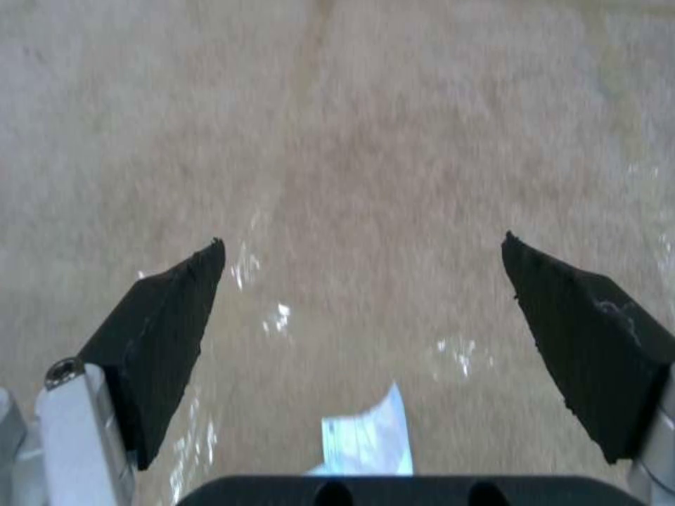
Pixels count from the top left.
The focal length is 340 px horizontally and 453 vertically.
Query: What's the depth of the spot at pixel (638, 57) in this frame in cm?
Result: about 61.9 centimetres
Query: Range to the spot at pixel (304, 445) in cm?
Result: about 35.0 centimetres
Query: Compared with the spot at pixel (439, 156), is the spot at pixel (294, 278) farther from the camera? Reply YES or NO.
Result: NO
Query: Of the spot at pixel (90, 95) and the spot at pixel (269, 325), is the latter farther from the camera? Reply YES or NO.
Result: NO
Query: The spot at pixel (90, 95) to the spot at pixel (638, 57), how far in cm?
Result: about 96.9 centimetres
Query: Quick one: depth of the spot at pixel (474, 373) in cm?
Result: about 37.9 centimetres
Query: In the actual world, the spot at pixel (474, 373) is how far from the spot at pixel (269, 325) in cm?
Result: about 23.7 centimetres
